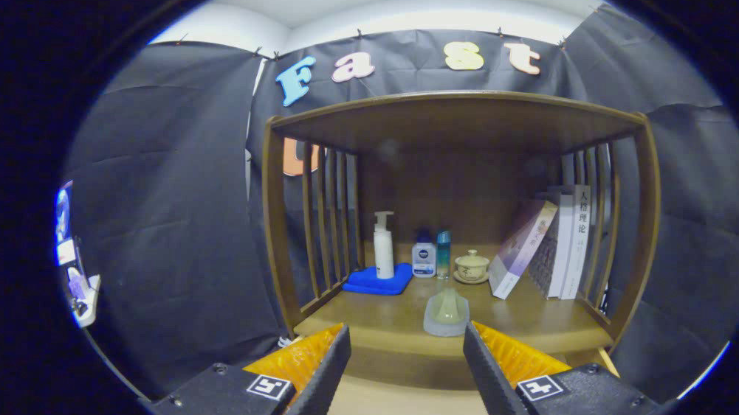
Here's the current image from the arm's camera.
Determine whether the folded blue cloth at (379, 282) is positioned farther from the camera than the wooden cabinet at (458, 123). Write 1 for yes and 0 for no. 1
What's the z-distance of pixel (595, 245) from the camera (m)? Maybe 0.276 m.
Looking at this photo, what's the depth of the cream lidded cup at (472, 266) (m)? That's 0.473 m.
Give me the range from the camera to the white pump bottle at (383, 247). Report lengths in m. About 0.556 m from the camera.
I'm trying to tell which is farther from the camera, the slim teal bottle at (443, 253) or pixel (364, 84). Pixel (364, 84) is deeper.
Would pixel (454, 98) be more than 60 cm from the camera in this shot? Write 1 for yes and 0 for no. 0
